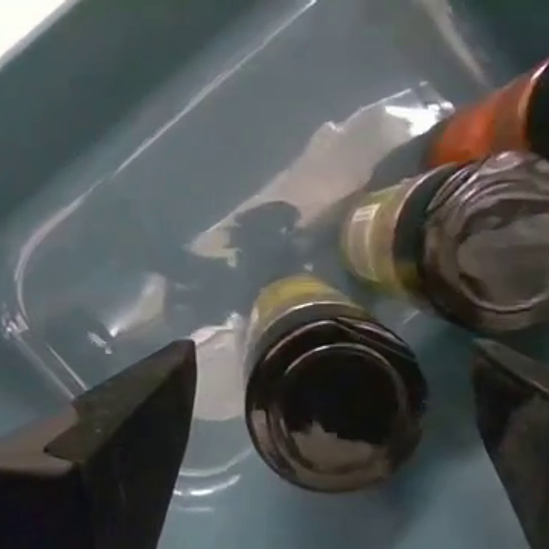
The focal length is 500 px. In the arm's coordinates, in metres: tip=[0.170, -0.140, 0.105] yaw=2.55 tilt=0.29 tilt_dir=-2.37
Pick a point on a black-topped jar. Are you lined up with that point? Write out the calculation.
Black-topped jar: at (337, 386)
Spot straight below the gripper: (337, 365)
Offset right in the picture: about 0.000 m
Offset up in the picture: about -0.005 m
Picture right, in the arm's axes = (cos(yaw), sin(yaw)) = (cos(2.55), sin(2.55)) = (-0.830, 0.558)
Picture up, in the arm's axes = (-sin(yaw), cos(yaw)) = (-0.558, -0.830)
Move = offset right * picture right + offset up * picture up = 0.000 * (-0.830, 0.558) + (-0.005) * (-0.558, -0.830) = (0.003, 0.004) m
New position = tip + move = (0.170, -0.140) + (0.003, 0.004) = (0.173, -0.136) m
Length of the move = sqrt(0.003^2 + 0.004^2) = 0.005 m
Lined up (within 0.02 m)? 0.005 < 0.02, so yes
